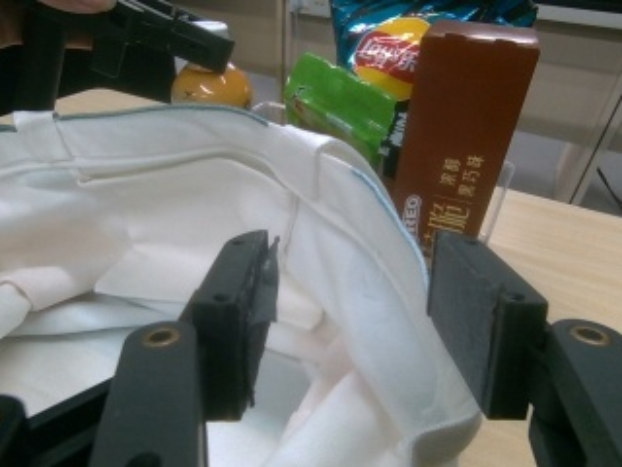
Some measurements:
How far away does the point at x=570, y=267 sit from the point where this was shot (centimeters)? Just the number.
37.1
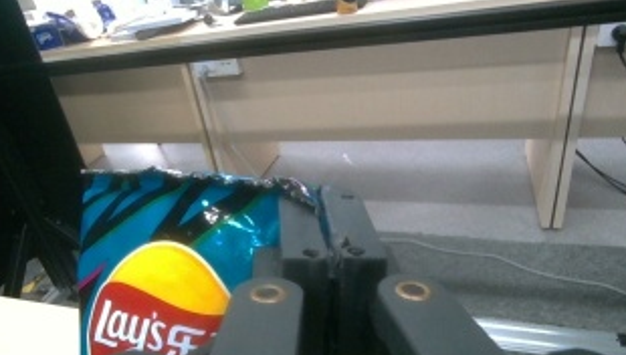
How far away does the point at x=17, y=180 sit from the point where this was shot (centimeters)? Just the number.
127.0
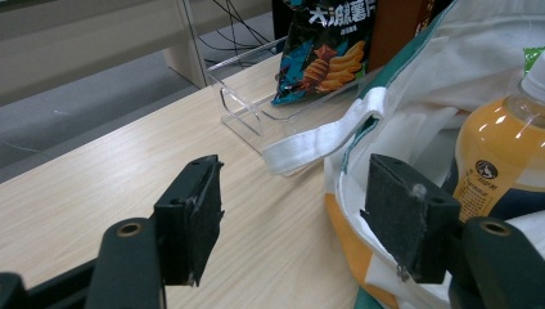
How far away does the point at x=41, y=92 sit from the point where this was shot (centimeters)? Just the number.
122.3
